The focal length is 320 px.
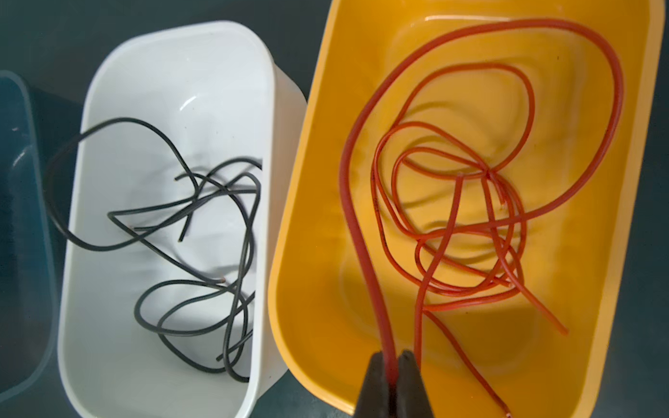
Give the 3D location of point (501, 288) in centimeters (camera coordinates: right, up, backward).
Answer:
(10.5, -4.7, -19.1)

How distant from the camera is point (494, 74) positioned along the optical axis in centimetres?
19.7

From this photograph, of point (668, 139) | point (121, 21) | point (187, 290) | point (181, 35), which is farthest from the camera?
point (121, 21)

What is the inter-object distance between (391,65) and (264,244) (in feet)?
0.478

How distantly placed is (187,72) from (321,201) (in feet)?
0.528

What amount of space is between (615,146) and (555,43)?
8.9 cm

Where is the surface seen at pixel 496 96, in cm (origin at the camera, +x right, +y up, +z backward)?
(10.8, 7.1, -19.6)

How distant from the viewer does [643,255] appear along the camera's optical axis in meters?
0.160

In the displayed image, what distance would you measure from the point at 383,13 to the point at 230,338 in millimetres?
254

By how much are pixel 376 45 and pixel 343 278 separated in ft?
0.508

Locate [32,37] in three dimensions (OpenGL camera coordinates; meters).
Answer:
(-0.342, 0.189, -0.432)

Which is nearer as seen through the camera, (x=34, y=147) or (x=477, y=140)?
(x=477, y=140)

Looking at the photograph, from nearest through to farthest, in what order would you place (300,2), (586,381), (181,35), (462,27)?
(586,381) → (462,27) → (181,35) → (300,2)

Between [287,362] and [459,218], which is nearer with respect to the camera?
[287,362]

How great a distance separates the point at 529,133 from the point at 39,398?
1.619 ft

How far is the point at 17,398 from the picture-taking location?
1.293ft

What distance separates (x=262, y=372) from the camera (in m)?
0.197

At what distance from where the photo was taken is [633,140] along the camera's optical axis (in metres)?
0.115

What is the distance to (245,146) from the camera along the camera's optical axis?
285 millimetres

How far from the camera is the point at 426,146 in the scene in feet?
0.707

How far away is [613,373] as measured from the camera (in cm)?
16.6

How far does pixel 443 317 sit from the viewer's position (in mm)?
206

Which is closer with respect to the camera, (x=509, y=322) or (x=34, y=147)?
(x=509, y=322)
